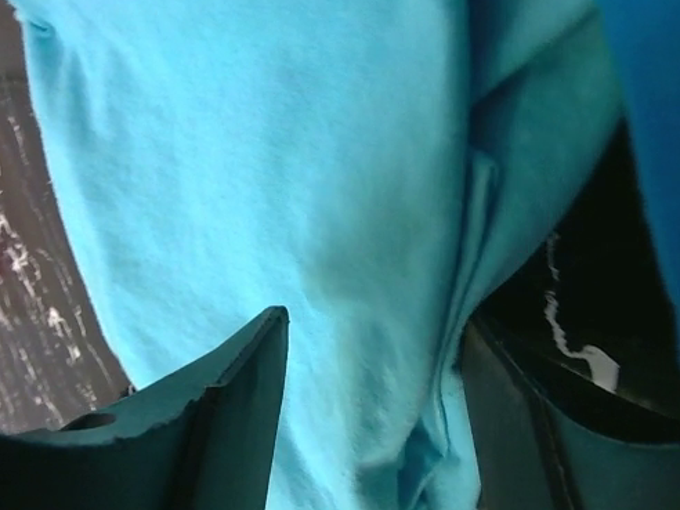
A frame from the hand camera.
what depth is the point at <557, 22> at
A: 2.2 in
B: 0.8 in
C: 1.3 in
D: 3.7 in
D: 3.7 in

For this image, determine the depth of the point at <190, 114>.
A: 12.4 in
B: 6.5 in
B: 6.5 in

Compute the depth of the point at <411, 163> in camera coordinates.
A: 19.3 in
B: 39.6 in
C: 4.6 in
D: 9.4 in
C: 4.6 in

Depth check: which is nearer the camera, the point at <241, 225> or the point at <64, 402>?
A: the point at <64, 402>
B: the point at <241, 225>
B: the point at <241, 225>

